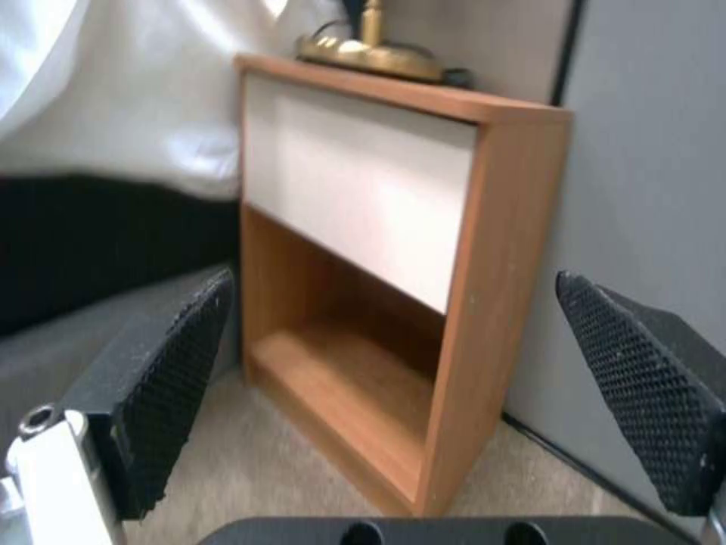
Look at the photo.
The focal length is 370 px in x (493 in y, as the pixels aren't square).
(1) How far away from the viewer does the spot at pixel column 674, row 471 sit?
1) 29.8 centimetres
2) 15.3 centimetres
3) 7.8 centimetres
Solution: 3
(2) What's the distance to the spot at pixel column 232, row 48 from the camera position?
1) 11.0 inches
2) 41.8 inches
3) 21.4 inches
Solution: 3
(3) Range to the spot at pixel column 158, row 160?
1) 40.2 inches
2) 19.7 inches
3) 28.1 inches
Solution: 2
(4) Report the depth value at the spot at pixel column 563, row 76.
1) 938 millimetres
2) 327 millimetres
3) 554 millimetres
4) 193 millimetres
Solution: 3
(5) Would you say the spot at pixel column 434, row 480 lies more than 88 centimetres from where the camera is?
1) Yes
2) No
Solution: 2
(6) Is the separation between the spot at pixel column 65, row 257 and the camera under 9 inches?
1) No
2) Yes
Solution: 1
